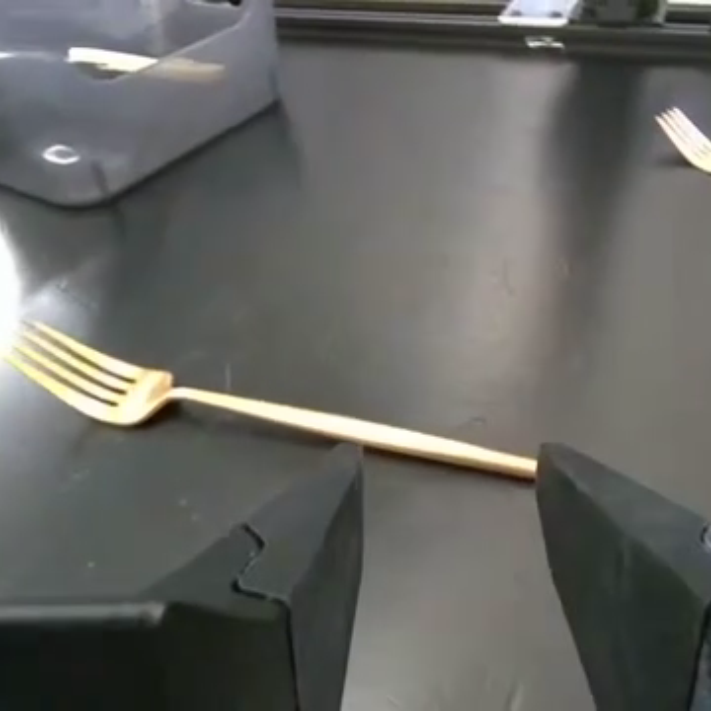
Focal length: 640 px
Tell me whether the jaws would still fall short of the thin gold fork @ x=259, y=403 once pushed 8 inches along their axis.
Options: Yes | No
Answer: No
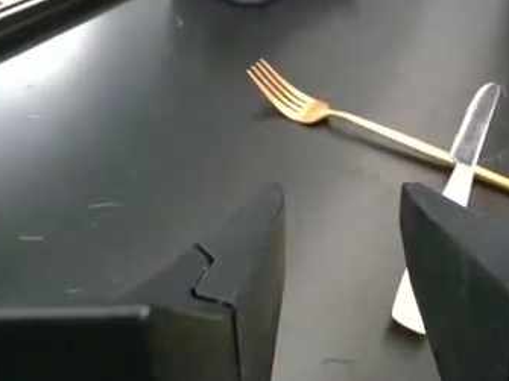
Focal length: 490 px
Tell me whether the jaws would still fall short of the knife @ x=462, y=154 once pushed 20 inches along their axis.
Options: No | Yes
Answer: No
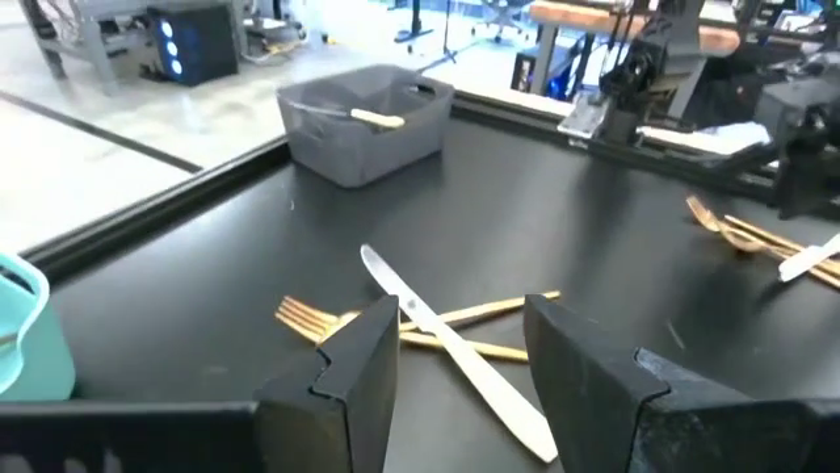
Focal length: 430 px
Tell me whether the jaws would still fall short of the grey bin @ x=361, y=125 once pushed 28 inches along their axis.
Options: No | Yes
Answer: No
